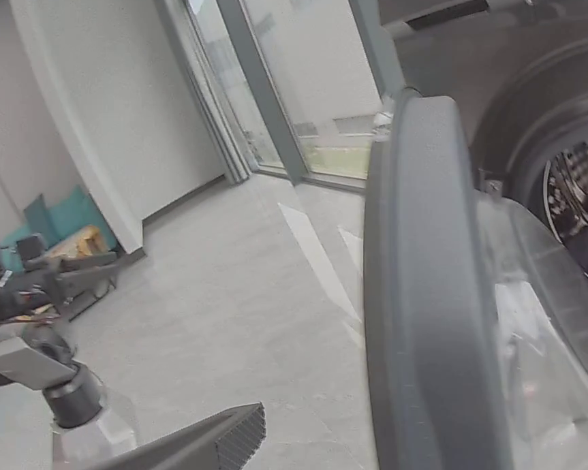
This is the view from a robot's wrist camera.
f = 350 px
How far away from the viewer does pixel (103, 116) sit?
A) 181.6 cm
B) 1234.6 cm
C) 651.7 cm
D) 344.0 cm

D

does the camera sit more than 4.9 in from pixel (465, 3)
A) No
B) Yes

B

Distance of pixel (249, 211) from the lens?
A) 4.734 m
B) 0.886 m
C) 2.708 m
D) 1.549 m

C

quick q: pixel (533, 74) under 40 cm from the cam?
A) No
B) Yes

B

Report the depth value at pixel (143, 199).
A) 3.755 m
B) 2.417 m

A

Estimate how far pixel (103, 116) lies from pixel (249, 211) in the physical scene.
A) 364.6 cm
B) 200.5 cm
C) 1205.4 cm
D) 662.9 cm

B

